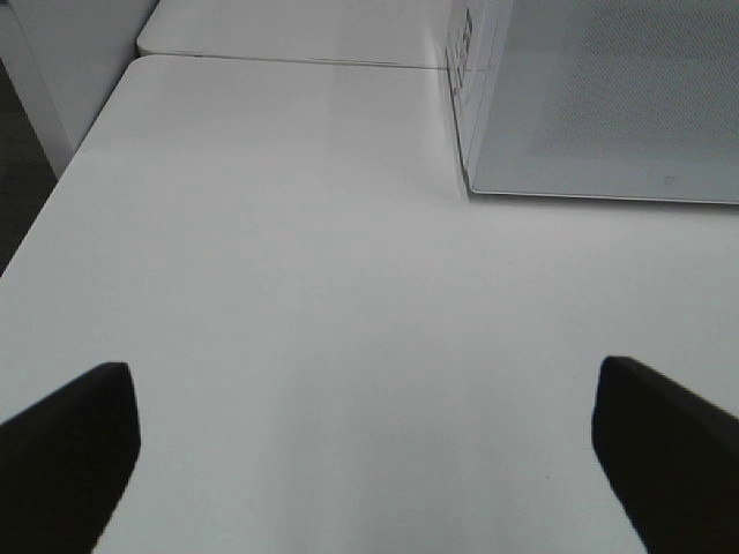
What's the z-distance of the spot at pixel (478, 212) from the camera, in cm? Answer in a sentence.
The spot at pixel (478, 212) lies at roughly 53.7 cm from the camera.
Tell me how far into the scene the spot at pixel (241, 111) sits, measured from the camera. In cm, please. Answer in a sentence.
The depth of the spot at pixel (241, 111) is 64.9 cm.
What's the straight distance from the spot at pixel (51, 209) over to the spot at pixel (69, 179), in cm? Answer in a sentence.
The estimated distance from the spot at pixel (69, 179) to the spot at pixel (51, 209) is 4.5 cm.
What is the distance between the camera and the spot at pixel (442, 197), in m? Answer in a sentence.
In camera coordinates, the spot at pixel (442, 197) has a depth of 0.552 m.
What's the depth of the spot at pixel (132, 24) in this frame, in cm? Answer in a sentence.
In this image, the depth of the spot at pixel (132, 24) is roughly 75.5 cm.
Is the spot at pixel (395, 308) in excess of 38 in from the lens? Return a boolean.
False
